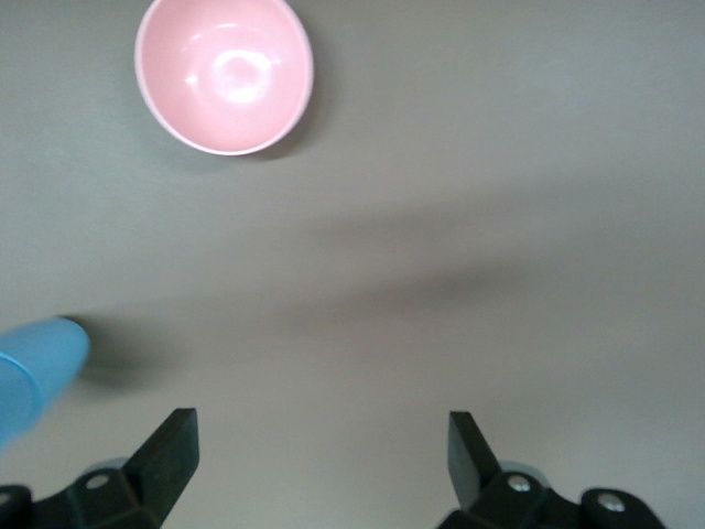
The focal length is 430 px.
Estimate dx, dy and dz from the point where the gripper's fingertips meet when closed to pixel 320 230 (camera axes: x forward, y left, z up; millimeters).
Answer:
(265, 25, 95)

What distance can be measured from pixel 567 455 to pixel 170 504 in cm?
53.0

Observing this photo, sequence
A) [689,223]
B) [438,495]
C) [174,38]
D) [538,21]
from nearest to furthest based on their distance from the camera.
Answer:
1. [174,38]
2. [538,21]
3. [689,223]
4. [438,495]

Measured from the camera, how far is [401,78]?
1.321ft

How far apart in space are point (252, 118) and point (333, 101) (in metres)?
0.08

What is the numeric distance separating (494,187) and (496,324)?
0.15 meters

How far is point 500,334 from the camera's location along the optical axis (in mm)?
473

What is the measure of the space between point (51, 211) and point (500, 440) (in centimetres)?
54.1

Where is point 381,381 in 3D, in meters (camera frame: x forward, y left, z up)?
(0.473, -0.029, -0.128)

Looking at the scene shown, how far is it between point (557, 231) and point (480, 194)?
0.10 metres

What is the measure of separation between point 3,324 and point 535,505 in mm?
509

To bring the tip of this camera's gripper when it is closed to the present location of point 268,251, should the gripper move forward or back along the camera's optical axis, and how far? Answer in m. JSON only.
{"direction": "forward", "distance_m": 0.265}

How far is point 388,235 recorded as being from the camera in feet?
1.43

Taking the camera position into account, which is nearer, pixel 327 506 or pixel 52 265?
pixel 52 265

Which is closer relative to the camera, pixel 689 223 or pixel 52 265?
pixel 52 265

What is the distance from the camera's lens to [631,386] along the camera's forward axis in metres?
0.51

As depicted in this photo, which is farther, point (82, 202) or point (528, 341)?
point (528, 341)

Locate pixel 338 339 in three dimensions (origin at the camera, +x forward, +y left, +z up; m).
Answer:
(0.457, 0.018, -0.079)

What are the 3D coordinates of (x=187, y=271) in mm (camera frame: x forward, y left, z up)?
(426, 168, -5)

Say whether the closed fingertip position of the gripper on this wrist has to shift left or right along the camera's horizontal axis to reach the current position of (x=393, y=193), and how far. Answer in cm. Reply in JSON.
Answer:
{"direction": "right", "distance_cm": 4.9}

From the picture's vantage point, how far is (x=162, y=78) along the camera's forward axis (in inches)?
13.69

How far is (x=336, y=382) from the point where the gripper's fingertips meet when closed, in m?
0.31

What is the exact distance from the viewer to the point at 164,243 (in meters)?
0.42

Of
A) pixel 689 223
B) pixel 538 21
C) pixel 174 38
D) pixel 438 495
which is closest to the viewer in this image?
pixel 174 38

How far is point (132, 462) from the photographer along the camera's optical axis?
114mm

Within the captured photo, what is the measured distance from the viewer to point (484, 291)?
0.46 m

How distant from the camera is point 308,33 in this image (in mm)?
387
